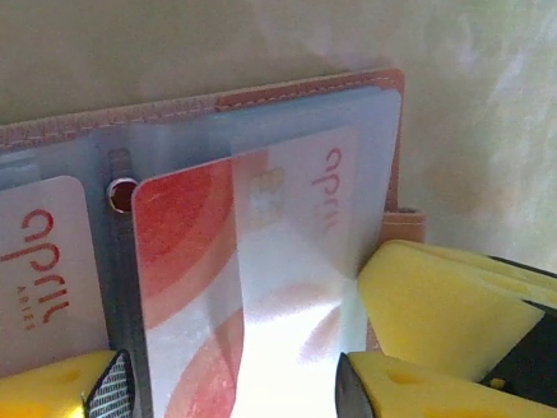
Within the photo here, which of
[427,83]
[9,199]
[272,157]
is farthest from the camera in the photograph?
[427,83]

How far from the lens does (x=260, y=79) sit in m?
0.11

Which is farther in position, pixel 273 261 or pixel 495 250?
pixel 495 250

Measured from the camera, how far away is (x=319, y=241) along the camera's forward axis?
0.363ft

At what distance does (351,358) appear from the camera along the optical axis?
3.59 inches

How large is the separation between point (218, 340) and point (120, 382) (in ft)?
0.07

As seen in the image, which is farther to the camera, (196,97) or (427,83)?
(427,83)

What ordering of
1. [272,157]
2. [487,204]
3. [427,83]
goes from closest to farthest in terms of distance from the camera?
[272,157]
[427,83]
[487,204]

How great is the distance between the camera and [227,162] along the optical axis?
8.6 cm

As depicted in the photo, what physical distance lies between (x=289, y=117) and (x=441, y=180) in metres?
0.09

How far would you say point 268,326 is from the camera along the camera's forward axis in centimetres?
10.7

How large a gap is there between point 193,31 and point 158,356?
0.198 feet

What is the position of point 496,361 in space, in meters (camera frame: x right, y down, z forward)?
(0.043, 0.030, 0.106)

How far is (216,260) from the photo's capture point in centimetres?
9.1

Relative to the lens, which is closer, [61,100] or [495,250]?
[61,100]

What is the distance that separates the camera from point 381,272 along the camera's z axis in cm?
12.8

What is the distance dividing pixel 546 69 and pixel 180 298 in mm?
171

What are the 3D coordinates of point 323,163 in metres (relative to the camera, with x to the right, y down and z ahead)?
(0.009, -0.009, 0.104)

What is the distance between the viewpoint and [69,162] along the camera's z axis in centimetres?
7.6

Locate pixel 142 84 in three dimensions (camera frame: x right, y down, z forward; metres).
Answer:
(-0.025, -0.023, 0.089)

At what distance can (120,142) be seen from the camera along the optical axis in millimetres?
83

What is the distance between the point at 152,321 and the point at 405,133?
0.308 feet
